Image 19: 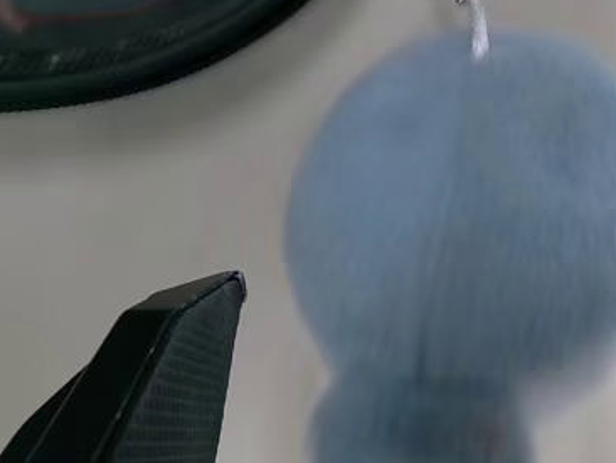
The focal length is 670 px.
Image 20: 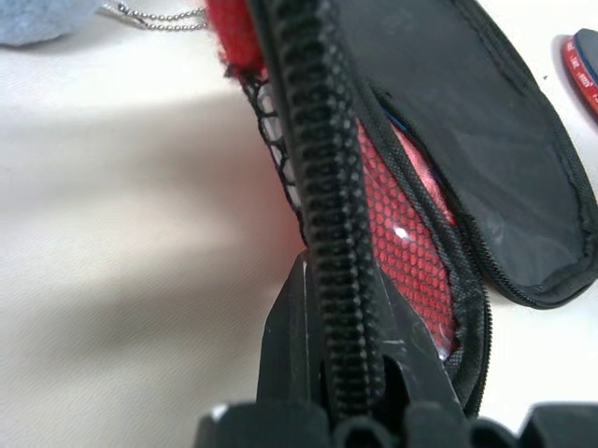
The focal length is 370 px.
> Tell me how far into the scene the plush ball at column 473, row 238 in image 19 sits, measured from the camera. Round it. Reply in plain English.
The depth is 11 cm.
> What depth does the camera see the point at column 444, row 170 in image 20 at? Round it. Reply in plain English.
17 cm.
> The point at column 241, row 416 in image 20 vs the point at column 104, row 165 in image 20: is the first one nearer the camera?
yes
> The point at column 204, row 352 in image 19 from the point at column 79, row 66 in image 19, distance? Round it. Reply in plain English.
Roughly 8 cm.
